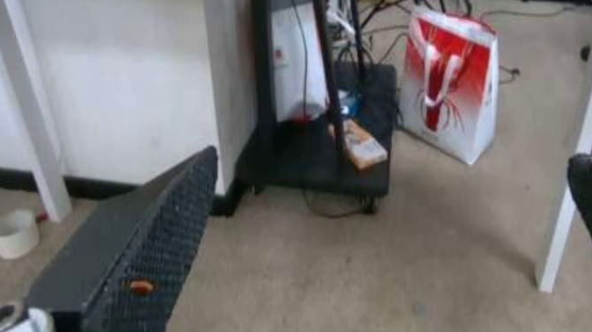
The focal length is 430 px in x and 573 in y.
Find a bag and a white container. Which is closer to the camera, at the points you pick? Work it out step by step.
Bag: pixel (449, 84), depth: about 135.4 cm
White container: pixel (15, 232), depth: about 101.7 cm
Depths: 101.7 < 135.4
Closer: white container
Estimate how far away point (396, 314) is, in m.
0.932
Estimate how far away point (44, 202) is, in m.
1.071
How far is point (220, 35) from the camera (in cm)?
101.1
